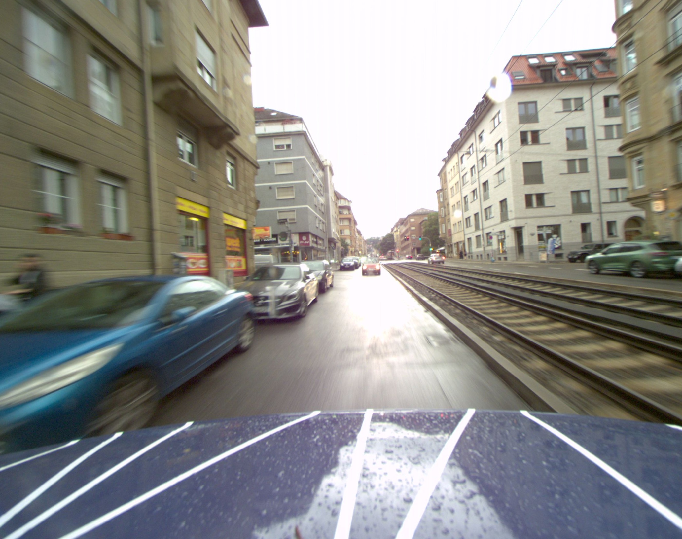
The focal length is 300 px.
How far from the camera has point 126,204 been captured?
918cm

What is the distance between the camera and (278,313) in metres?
7.20

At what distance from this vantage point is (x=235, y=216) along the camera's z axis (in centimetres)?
1586

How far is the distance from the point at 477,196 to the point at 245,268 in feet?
124

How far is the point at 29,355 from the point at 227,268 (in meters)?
12.7

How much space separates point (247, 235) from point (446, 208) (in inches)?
2114

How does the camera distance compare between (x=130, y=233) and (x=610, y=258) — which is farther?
(x=610, y=258)

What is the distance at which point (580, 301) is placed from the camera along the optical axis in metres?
8.54

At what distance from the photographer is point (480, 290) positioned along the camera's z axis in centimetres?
1190

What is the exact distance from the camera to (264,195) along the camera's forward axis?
113 ft

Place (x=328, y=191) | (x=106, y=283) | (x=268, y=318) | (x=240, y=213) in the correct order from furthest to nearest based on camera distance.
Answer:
(x=328, y=191) > (x=240, y=213) > (x=106, y=283) > (x=268, y=318)

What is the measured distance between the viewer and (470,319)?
23.4 ft

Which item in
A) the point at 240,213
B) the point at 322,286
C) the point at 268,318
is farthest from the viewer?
the point at 240,213

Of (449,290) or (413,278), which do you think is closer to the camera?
(449,290)

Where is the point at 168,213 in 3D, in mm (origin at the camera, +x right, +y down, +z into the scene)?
(-5739, -1903, 10794)

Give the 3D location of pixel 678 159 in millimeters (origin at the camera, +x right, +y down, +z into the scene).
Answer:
(17714, -5746, 13787)

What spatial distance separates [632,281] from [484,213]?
3001 centimetres

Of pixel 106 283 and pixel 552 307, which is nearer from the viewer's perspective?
pixel 552 307

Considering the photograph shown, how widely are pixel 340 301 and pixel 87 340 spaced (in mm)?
8656

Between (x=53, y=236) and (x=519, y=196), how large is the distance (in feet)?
118

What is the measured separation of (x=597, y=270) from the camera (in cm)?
1428

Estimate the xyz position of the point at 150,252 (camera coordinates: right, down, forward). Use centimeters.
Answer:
(-568, -52, 976)

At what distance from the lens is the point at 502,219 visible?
34.6 meters
